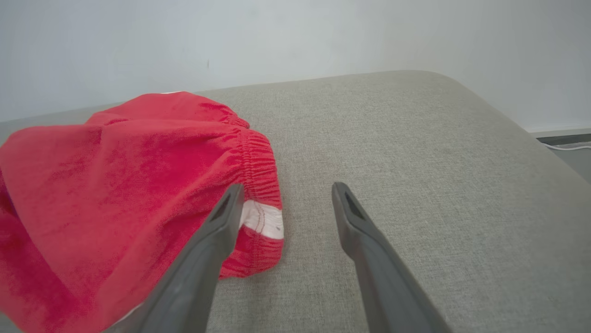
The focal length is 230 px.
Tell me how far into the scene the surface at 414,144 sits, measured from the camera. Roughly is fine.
9 inches.
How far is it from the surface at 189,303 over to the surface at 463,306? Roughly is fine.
6 inches.
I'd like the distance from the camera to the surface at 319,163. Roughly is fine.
8 inches.
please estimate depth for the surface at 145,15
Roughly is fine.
17 inches.
